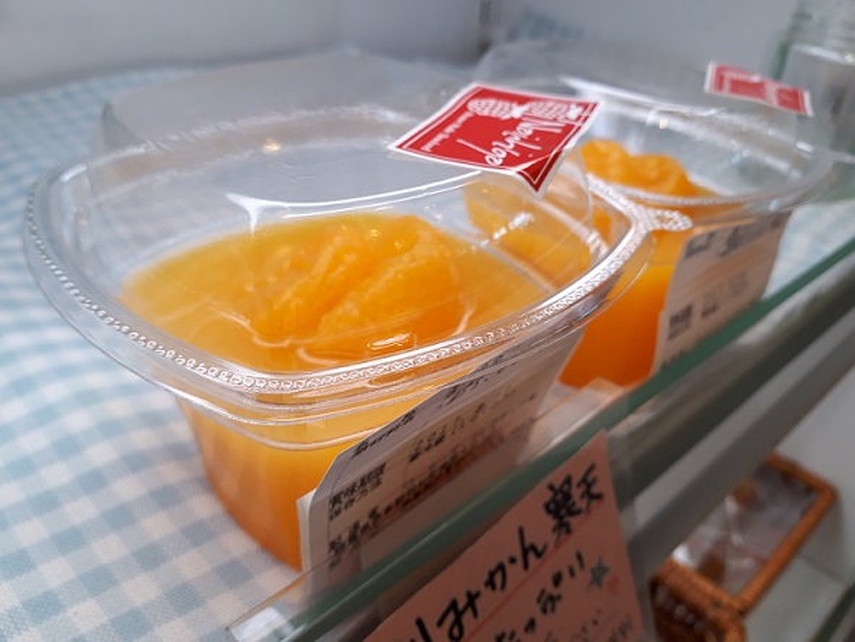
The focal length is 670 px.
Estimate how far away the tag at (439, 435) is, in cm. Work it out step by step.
Opposite edges: (299, 534), (580, 331)
Actual size: about 7.0 cm
Size in the image = sqrt((580 - 299)^2 + (534 - 331)^2) = 347 px
Depth = focal length * actual size / size in the image = 670 * 7.0 / 347 = 13.5 cm
